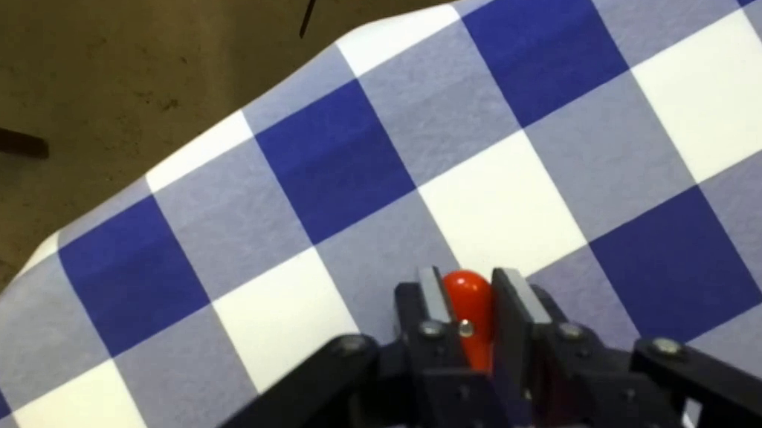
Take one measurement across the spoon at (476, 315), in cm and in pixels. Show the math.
True span ≈ 3.1 cm
Opposite edges: (462, 269), (492, 364)
Span in the image = √((492 - 462)² + (364 - 269)²) = 100 px
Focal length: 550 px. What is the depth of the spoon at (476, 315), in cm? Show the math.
Distance = focal length · true span / span in the image = 550 · 3.1 / 100 = 17.1 cm
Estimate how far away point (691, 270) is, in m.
0.182
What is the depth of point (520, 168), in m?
0.187
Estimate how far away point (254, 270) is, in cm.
19.2
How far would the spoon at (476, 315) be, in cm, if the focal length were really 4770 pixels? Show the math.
Distance = focal length · true span / span in the image = 4770 · 3.1 / 100 = 147.9 cm
